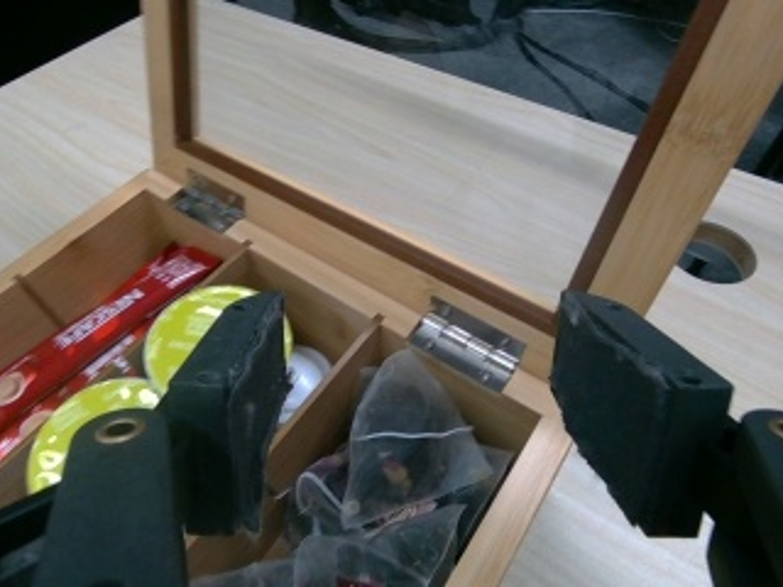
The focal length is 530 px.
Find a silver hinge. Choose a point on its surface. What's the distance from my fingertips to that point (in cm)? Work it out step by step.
Where the fingertips would meet: at (415, 324), depth ≈ 11.2 cm
Silver hinge: at (456, 336), depth ≈ 19.6 cm
Ahead = object depth − fingertip depth = 19.6 − 11.2 = 8.4 cm
Right of the fingertips ≈ 2.2 cm
Down from the fingertips ≈ 0.9 cm
Straight-line distance = √(ahead² + right² + down²) = √(8.4² + 2.2² + 0.9²) = 8.7 cm
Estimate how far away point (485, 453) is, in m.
0.186
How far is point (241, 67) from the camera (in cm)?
22.3
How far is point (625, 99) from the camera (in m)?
0.148
